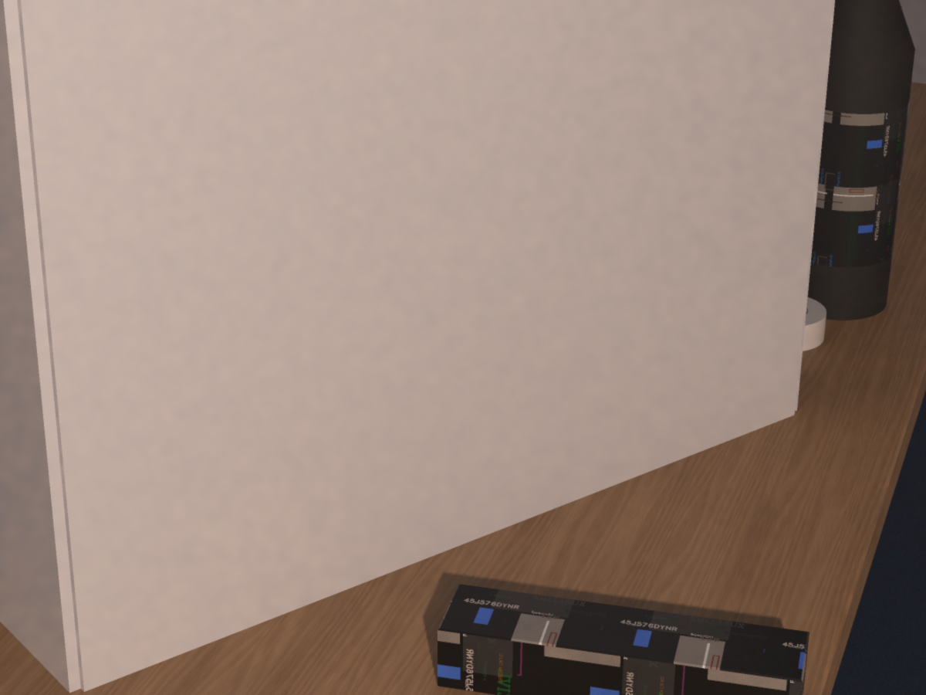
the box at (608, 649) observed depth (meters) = 0.907
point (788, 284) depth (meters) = 1.154
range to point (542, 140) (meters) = 0.990
